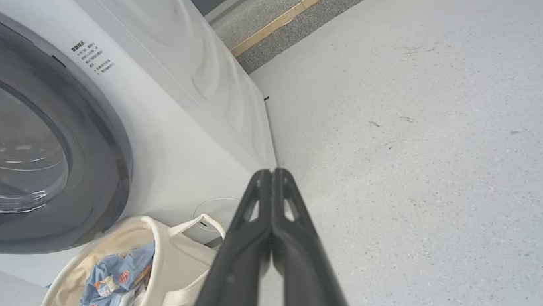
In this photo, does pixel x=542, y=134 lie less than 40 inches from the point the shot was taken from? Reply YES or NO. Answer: YES.
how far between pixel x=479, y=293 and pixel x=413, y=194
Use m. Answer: Around 0.178 metres.
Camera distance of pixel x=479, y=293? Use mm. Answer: Around 429 millimetres.
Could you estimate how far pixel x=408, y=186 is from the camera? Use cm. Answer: Around 57.8 centimetres.
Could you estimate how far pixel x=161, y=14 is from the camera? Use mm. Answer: Around 568 millimetres.
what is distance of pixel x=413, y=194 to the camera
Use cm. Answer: Around 56.5 centimetres.
